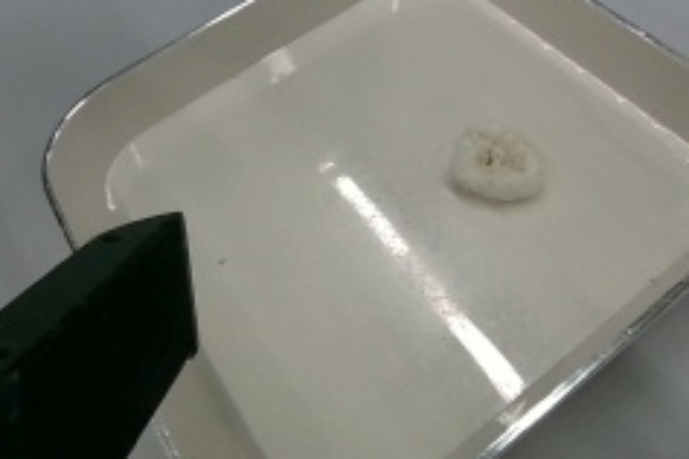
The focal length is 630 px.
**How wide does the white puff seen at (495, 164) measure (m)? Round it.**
0.02 metres

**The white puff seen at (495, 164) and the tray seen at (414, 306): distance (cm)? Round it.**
4 centimetres

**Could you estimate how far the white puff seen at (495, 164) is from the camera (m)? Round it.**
0.16 metres

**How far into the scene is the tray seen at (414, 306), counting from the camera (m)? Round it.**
0.15 metres

